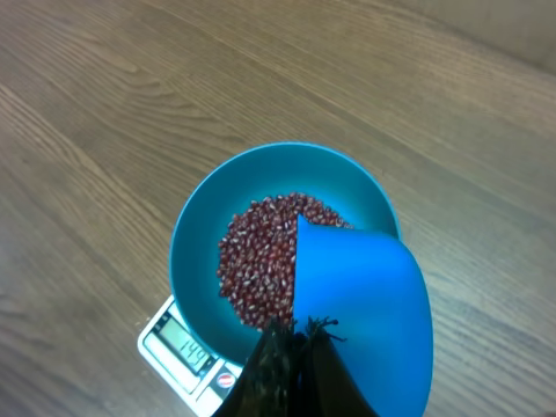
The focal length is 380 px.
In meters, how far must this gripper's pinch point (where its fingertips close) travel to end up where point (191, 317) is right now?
0.189

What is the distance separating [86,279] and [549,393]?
439 millimetres

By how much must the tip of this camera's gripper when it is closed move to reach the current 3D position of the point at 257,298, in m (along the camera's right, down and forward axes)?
(-0.022, 0.038, 0.212)

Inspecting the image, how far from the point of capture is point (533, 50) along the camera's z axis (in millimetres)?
375

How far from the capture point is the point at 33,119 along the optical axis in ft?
1.607

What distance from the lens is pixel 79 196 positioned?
0.438m

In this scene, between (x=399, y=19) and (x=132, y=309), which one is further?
(x=399, y=19)

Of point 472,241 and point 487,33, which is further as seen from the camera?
point 487,33

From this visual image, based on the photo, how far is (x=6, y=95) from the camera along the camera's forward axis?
512 mm

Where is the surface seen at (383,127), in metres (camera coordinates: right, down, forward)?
(0.115, -0.087, 0.397)

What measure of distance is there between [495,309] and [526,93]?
9.21 inches

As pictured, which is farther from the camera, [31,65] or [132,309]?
[31,65]

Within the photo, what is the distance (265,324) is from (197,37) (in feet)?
1.235

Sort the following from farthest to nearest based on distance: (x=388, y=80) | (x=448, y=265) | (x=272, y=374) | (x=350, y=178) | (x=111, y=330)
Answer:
(x=388, y=80)
(x=111, y=330)
(x=448, y=265)
(x=350, y=178)
(x=272, y=374)

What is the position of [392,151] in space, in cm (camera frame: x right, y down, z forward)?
(12.0, -6.0, 38.6)

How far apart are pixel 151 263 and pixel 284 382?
0.354 meters

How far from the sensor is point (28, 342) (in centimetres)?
38.9

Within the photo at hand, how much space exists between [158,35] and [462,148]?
0.406m

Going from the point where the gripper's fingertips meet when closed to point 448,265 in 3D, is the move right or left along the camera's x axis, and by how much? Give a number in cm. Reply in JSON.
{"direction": "right", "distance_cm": 15.2}

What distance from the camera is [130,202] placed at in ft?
1.387

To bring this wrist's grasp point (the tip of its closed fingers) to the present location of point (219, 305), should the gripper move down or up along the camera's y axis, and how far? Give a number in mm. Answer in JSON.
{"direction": "down", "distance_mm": 43}

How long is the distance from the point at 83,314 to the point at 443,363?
344 mm

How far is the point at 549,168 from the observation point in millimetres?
348

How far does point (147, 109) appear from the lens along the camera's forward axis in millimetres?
463

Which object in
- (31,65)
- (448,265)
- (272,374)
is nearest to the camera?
(272,374)

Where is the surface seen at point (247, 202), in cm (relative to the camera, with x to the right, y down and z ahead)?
(-2.6, -0.6, 33.6)

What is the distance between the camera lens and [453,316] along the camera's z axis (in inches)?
12.64
